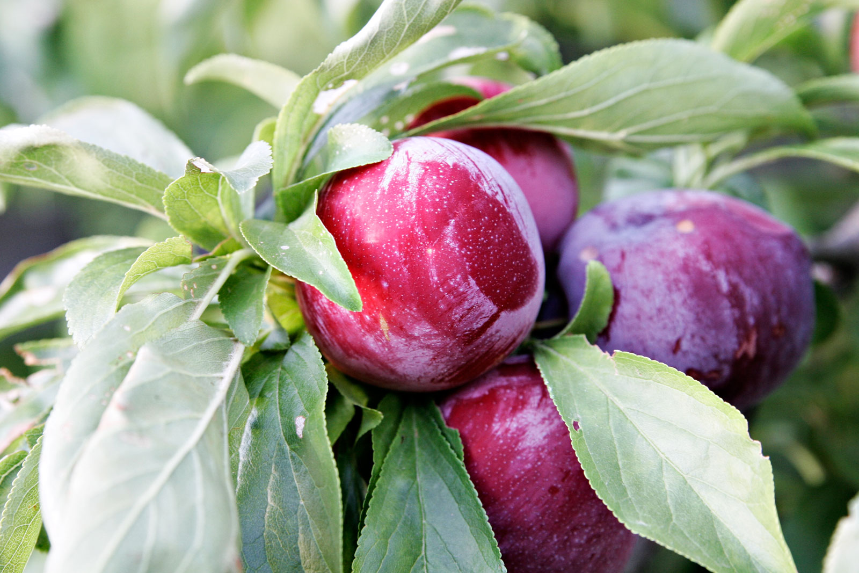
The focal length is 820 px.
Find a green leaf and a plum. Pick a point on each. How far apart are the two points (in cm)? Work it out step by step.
Green leaf: pixel (642, 98), depth ≈ 20.2 cm
Plum: pixel (428, 266), depth ≈ 15.6 cm
Gap in the image plane ≈ 6.8 cm
Depth gap = 20.2 − 15.6 = 4.6 cm
Distance = √(gap in the image plane² + depth gap²) = √(6.8² + 4.6²) = 8.2 cm
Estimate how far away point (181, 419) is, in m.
0.142
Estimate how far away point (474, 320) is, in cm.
16.1
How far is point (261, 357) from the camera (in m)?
0.173
